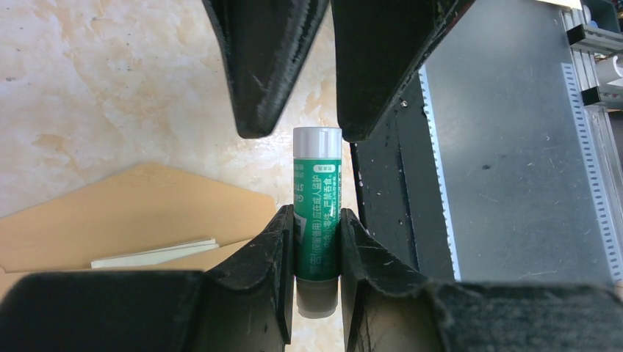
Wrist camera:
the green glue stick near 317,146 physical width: 1.6 cm
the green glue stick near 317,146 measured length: 7.5 cm
